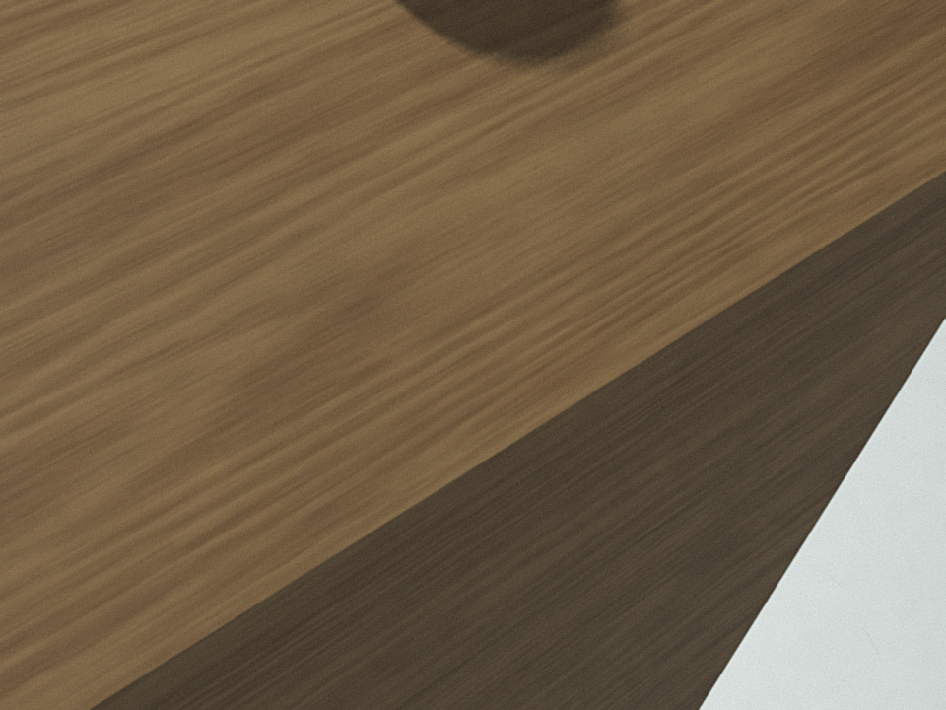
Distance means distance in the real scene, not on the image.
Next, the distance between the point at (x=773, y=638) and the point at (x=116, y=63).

1905 mm.

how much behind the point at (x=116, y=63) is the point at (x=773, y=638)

1822 mm.

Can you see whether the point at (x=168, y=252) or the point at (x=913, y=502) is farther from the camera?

The point at (x=913, y=502).

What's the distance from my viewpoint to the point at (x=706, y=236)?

492 mm.

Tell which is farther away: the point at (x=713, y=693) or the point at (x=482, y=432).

The point at (x=713, y=693).

